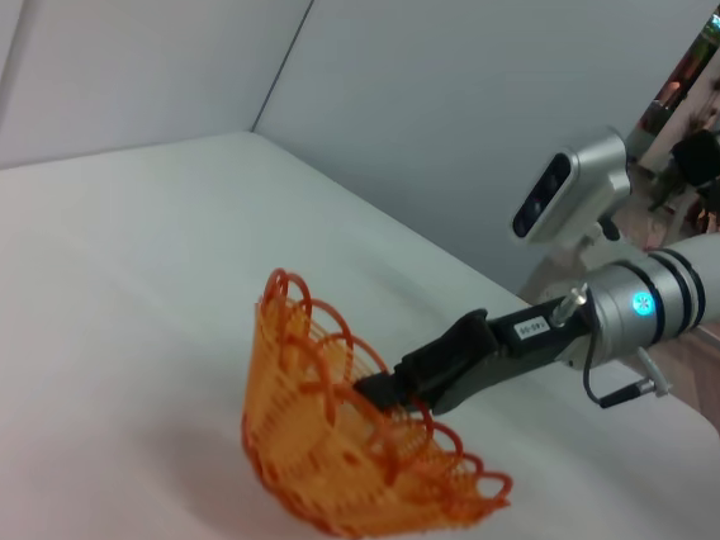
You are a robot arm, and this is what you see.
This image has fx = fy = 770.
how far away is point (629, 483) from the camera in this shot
Approx. 59.7 cm

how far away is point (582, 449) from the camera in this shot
Approx. 60.8 cm

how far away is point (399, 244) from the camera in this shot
Approx. 80.9 cm

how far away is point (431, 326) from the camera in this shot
Approx. 67.2 cm

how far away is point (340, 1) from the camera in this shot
Approx. 84.1 cm

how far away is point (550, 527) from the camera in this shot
Approx. 49.4 cm

